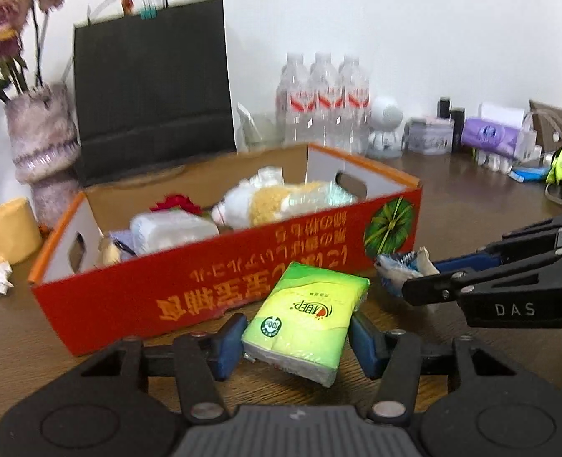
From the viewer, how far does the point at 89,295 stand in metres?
0.177

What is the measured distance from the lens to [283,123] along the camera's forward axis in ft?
1.930

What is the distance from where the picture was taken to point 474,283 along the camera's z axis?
5.56 inches

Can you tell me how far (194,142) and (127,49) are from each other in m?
0.198

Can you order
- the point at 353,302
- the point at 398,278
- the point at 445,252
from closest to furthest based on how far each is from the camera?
1. the point at 353,302
2. the point at 398,278
3. the point at 445,252

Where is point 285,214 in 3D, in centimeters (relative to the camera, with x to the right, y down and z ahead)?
(0.4, -1.3, 28.2)

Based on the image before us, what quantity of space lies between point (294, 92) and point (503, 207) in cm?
42.0

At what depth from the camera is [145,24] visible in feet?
1.251

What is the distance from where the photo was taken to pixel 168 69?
16.44 inches

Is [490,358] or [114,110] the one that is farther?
[114,110]

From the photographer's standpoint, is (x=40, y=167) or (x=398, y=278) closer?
(x=398, y=278)

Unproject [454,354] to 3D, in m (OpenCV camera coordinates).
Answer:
(0.055, 0.039, 0.081)

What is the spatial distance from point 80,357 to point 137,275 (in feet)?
0.312

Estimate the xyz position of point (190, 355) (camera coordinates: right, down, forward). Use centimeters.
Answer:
(-2.8, 3.8, 8.6)

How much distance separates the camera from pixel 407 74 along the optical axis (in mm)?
665

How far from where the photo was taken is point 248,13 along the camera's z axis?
0.509 m

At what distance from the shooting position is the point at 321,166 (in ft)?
1.408

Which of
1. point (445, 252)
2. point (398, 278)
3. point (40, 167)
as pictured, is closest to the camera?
point (398, 278)

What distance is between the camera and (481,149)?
1.878 ft

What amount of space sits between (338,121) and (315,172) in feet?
0.747

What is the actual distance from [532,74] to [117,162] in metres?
1.363

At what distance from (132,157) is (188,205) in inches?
7.91
